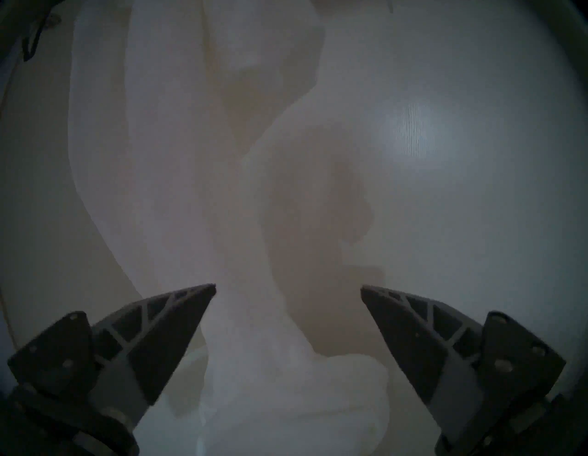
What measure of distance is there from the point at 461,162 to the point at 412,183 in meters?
0.093

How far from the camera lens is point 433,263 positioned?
396 mm

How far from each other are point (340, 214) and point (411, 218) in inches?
5.53

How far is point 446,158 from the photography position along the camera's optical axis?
0.368m

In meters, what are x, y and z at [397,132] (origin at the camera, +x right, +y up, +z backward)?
(0.203, 0.178, -0.405)

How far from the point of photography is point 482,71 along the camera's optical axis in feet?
1.030

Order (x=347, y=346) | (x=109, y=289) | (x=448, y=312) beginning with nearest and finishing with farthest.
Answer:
1. (x=448, y=312)
2. (x=109, y=289)
3. (x=347, y=346)

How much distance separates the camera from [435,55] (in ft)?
1.153

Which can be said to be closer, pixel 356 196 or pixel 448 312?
pixel 448 312

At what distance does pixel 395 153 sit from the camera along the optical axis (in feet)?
1.346

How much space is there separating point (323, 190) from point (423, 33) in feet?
1.241

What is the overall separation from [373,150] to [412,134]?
77 millimetres

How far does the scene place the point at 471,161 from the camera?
1.145ft

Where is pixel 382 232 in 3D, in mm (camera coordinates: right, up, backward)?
(183, -15, -436)

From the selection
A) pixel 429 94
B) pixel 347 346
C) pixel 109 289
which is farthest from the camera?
pixel 347 346

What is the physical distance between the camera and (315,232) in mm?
505

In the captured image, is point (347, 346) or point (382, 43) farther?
point (347, 346)

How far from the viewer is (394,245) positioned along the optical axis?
0.427 meters

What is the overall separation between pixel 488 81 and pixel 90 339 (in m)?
0.569

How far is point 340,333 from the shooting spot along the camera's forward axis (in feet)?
1.630

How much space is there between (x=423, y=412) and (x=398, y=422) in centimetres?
5.5

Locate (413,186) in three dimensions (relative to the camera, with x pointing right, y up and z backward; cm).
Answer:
(22.9, 7.3, -40.1)

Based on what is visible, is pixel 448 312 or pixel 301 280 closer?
pixel 448 312
